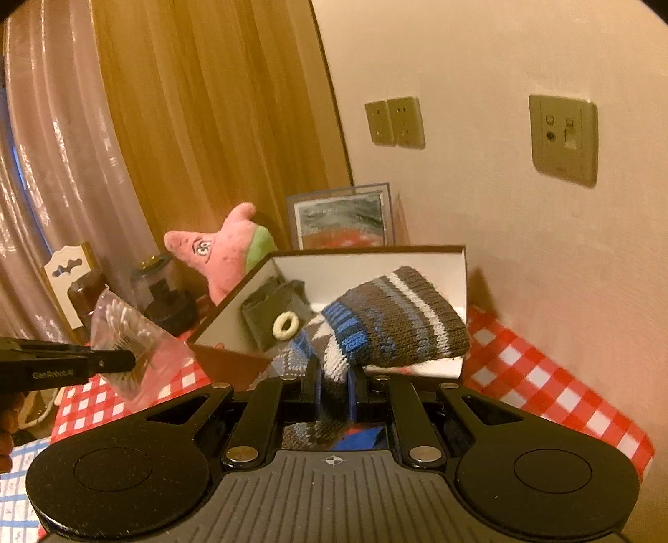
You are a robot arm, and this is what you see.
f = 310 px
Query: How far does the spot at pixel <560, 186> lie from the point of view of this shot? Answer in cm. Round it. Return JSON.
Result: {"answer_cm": 26}
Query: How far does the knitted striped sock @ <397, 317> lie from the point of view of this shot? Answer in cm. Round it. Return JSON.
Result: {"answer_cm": 13}
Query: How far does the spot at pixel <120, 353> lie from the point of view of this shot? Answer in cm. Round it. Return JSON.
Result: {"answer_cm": 22}
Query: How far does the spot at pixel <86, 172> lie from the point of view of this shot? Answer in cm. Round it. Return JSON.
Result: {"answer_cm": 105}
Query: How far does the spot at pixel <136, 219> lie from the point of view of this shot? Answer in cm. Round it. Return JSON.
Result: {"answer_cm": 126}
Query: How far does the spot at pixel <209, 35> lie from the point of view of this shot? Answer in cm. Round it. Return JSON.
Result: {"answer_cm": 47}
